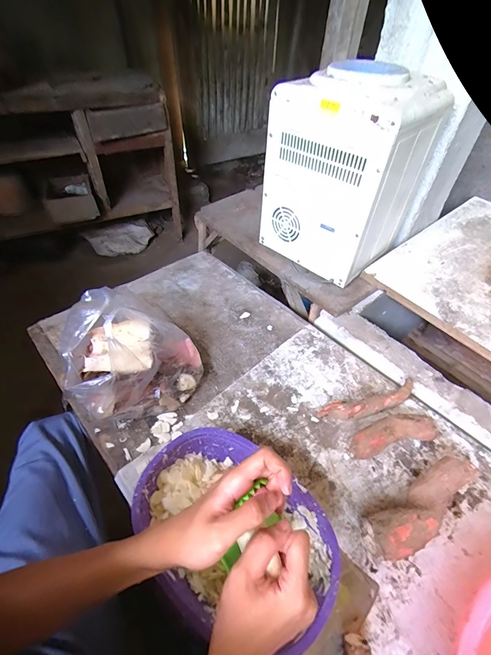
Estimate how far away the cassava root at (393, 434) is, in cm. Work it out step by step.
Opposite edges: (350, 447), (434, 422)
Real size ≈ 16.6 cm
Apparent size = √((434 - 350)² + (447 - 422)²) = 88 px
Focal length ≈ 320 px
Depth = focal length · real size / apparent size = 320 · 16.6 / 88 = 60.4 cm
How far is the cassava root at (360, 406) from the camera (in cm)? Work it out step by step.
Opposite edges: (316, 416), (413, 386)
Real size ≈ 20.7 cm
Apparent size = √((413 - 316)² + (416 - 386)²) = 102 px
Depth = focal length · real size / apparent size = 320 · 20.7 / 102 = 64.9 cm
